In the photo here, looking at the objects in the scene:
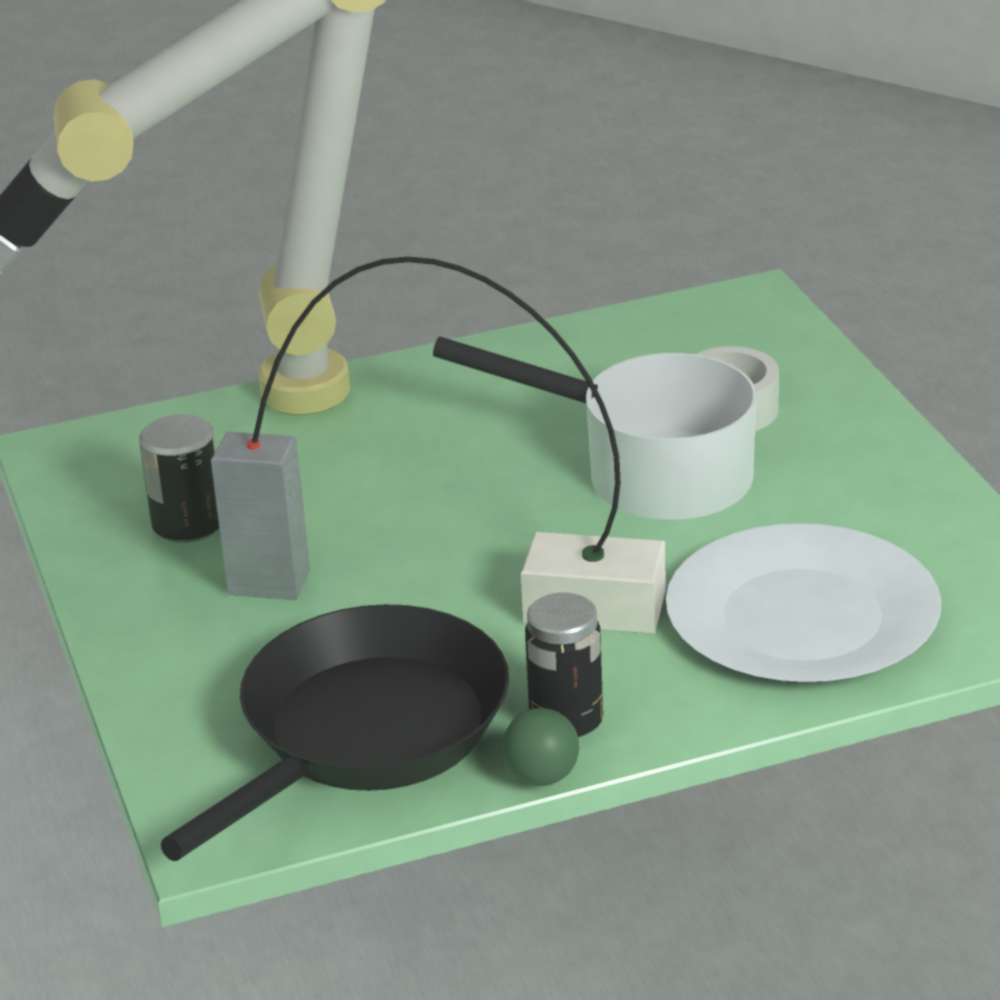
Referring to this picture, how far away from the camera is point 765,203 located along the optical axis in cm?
501.1

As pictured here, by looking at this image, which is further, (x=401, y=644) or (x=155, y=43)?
(x=155, y=43)

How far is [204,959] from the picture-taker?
10.871ft

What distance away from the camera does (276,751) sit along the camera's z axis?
2.266m

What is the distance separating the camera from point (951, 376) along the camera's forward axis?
14.549 ft

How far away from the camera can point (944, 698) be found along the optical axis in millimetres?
2338

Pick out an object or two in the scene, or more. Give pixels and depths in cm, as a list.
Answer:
- pot (655,411): 271.3 cm
- jar (565,659): 225.2 cm

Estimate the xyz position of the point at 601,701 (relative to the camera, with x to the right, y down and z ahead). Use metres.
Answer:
(0.090, 0.178, 2.307)

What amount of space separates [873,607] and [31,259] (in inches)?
112.63

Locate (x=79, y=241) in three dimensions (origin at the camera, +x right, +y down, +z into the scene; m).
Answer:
(-0.809, -0.497, 5.016)

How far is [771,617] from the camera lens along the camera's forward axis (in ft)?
8.006

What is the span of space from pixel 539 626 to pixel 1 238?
749 mm

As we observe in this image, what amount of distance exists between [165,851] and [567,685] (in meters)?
0.384

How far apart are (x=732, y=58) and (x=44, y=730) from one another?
99.76 inches

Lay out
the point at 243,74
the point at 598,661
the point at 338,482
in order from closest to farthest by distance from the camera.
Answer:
the point at 598,661, the point at 338,482, the point at 243,74

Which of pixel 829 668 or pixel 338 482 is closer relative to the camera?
pixel 829 668

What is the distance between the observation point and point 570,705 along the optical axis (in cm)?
228.0

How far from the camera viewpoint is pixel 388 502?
2.645 m
